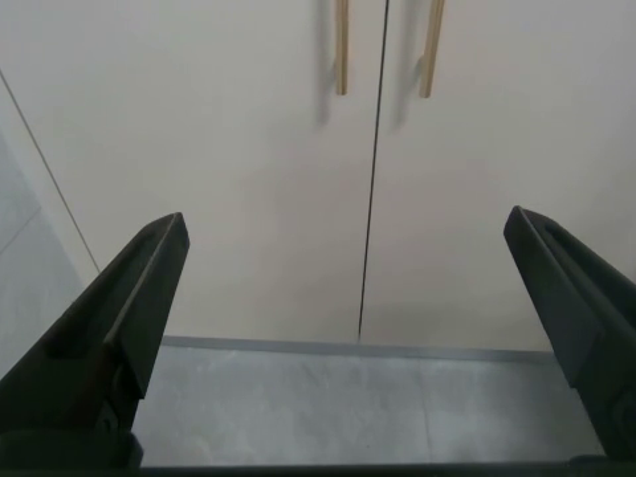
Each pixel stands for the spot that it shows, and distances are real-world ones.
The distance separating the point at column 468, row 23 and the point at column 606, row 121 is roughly 17 centimeters.
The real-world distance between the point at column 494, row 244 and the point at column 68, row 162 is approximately 50 centimeters.
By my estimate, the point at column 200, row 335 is 67 centimeters from the camera.
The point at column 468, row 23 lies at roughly 35 centimeters from the camera.
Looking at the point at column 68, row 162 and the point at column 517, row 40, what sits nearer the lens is the point at column 517, row 40.
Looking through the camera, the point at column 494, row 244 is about 51 centimeters away.
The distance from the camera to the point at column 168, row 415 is 68 centimeters.
